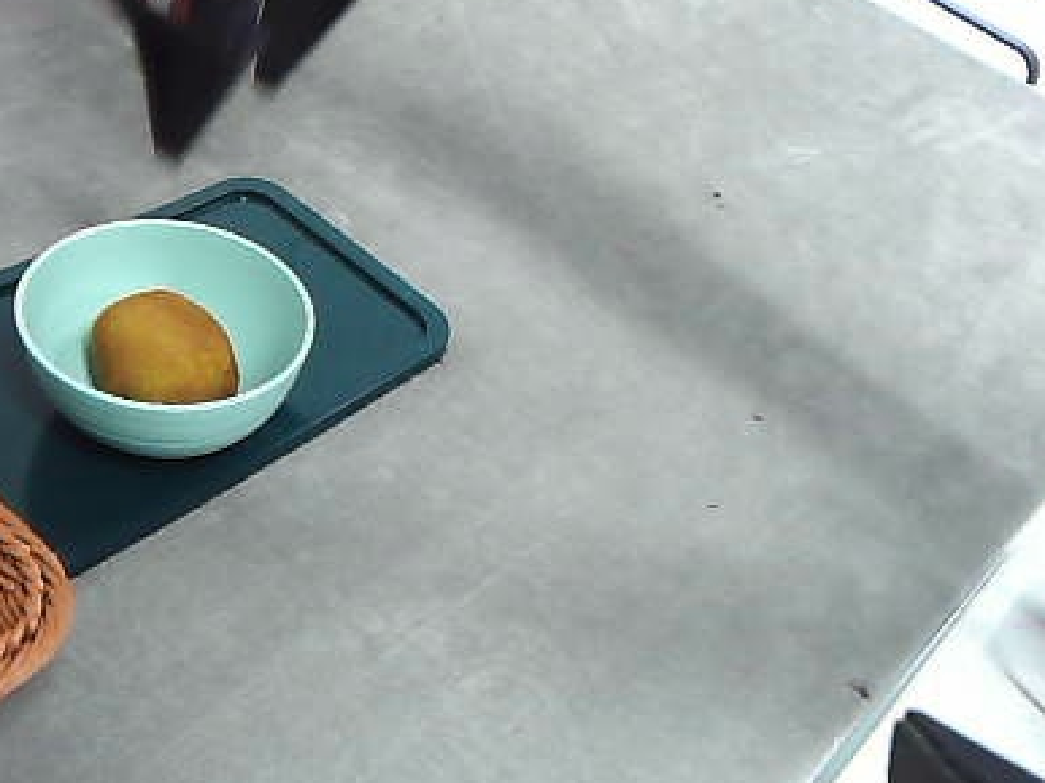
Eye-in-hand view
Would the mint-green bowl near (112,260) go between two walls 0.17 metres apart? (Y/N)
Y
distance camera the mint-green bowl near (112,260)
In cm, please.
approx. 54.2 centimetres
